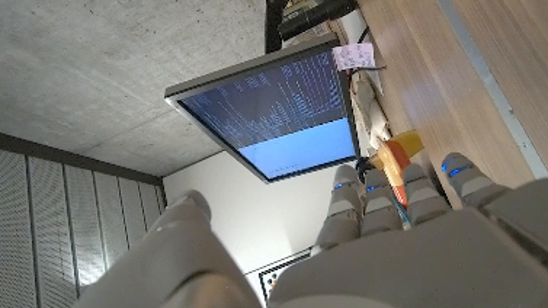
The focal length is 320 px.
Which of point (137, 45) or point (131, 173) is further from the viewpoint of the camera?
point (131, 173)

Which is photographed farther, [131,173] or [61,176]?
[131,173]

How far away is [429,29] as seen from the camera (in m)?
0.32

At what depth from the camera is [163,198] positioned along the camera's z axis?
8.635ft

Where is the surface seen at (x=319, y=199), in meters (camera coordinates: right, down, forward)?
(0.335, 0.302, 2.307)

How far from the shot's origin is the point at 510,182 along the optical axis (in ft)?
0.86

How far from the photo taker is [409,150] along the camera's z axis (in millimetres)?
602

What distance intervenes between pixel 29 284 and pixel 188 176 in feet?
4.17

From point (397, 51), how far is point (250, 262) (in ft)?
6.88

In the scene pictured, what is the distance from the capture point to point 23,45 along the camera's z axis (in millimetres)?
1255

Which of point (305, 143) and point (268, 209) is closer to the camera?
point (305, 143)

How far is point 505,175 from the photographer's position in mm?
269

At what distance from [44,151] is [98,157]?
32.3cm

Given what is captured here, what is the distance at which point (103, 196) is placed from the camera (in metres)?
2.10

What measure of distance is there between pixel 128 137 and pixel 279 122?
1481 millimetres

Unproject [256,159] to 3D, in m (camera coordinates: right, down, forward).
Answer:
(-0.049, 0.014, 1.006)

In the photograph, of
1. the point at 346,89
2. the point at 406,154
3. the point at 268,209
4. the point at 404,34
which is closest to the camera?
the point at 404,34

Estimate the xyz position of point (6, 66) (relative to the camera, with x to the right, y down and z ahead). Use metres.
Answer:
(-1.006, -0.308, 1.315)

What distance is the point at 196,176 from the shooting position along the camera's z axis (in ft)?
8.68

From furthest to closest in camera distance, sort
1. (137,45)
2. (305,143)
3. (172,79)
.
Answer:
(172,79) > (137,45) > (305,143)

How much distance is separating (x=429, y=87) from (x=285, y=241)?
203.5 cm

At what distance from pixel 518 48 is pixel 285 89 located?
53.5 centimetres

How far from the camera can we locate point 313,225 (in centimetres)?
227.2
